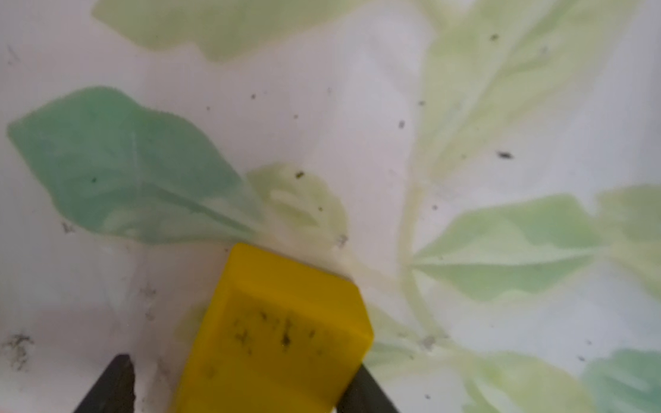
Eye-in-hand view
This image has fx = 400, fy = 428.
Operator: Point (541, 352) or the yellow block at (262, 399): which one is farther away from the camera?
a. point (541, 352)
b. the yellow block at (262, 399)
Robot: a. point (541, 352)
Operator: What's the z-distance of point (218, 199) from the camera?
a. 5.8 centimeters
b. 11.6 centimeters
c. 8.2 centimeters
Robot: c. 8.2 centimeters
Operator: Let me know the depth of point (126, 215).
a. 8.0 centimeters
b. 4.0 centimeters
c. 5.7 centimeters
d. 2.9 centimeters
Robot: a. 8.0 centimeters
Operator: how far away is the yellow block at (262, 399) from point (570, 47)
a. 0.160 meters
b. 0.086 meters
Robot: b. 0.086 meters
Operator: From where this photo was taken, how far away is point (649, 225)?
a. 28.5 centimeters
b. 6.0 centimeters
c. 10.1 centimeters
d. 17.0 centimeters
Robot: c. 10.1 centimeters
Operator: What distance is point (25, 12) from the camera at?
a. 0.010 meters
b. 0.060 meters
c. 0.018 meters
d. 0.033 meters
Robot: b. 0.060 meters
